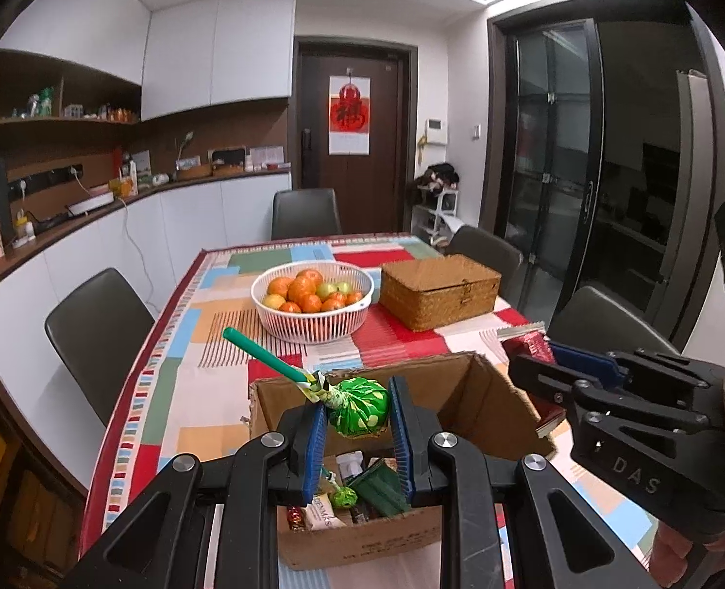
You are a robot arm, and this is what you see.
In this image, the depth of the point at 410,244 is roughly 112.2 cm.
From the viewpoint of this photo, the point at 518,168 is 160.9 cm away.
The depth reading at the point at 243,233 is 183.5 cm.
